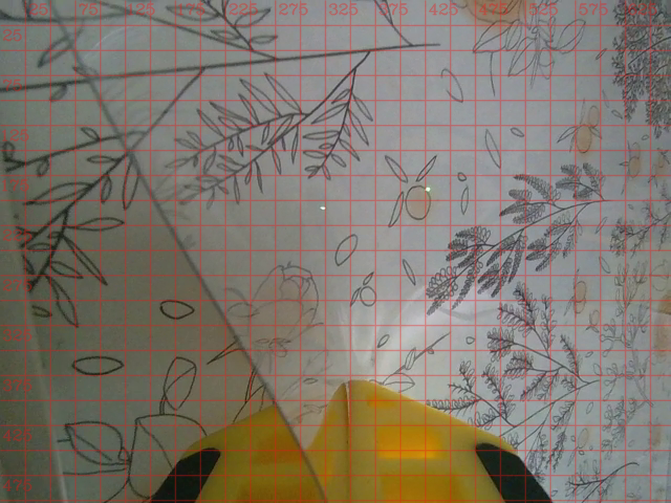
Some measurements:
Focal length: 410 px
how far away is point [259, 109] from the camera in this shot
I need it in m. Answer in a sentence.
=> Relative to the camera, point [259, 109] sits at a depth of 0.081m.
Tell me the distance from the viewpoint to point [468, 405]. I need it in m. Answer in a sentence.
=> The camera sees point [468, 405] at a depth of 0.130m.
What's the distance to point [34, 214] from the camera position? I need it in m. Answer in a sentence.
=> The range from the camera to point [34, 214] is 0.063m.
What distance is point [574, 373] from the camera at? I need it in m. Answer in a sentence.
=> Looking through the camera, point [574, 373] is about 0.169m away.
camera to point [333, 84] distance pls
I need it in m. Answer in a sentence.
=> The picture puts point [333, 84] at a depth of 0.090m.
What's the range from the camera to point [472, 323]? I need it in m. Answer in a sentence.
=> The distance from the camera to point [472, 323] is 0.127m.
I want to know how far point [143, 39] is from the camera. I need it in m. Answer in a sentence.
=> The depth of point [143, 39] is 0.069m.
